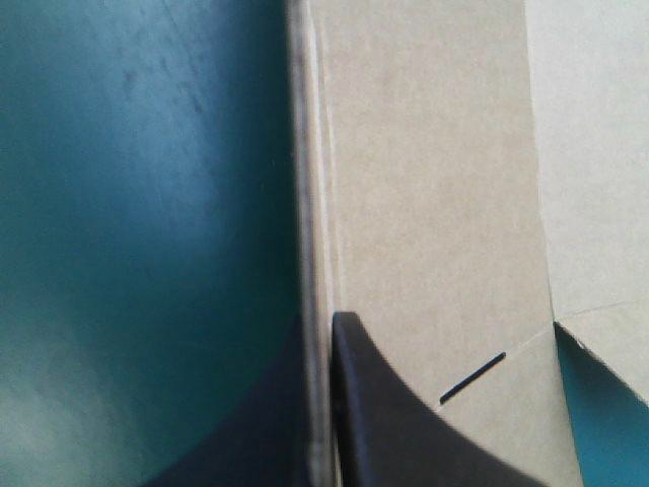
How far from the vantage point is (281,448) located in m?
0.07

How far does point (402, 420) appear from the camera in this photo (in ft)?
0.24

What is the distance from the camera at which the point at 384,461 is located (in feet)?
0.20

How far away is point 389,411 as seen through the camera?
0.08m

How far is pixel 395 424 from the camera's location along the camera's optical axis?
7.2 centimetres

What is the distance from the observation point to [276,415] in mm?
76

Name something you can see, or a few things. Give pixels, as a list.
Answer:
- box floor (426,203)

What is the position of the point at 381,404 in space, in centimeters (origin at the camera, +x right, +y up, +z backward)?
(0.9, -2.9, -7.8)

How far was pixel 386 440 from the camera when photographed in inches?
2.67

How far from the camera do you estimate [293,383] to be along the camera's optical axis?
85 mm
